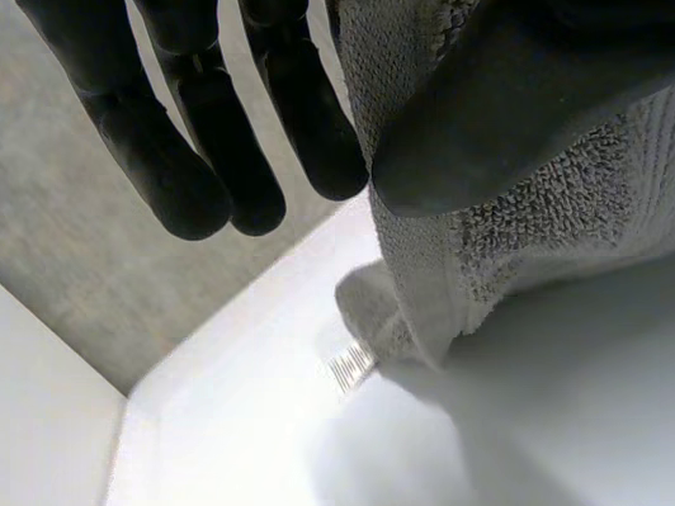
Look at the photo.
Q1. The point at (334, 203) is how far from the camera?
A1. 75 centimeters

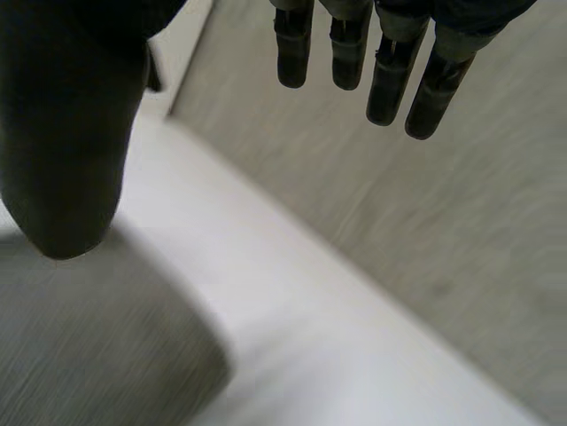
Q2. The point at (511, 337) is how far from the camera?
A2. 54 centimeters

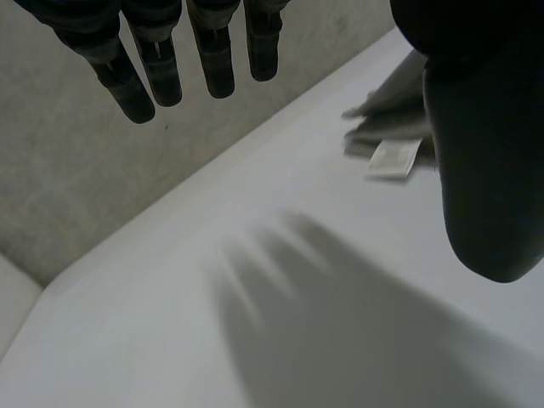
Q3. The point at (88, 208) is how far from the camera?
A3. 61 centimeters

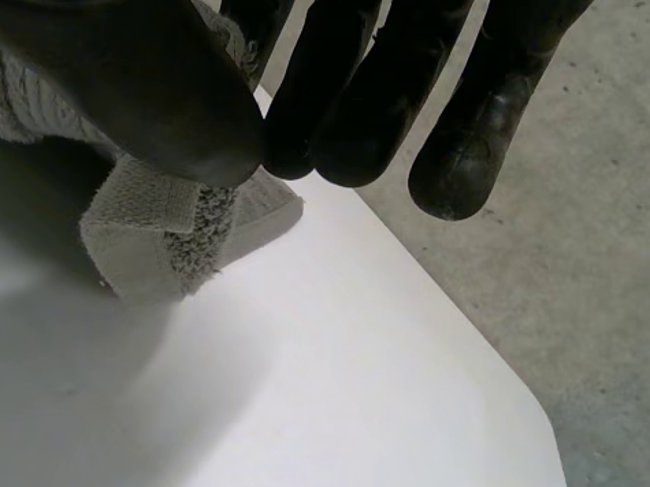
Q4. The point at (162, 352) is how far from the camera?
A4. 24 centimeters

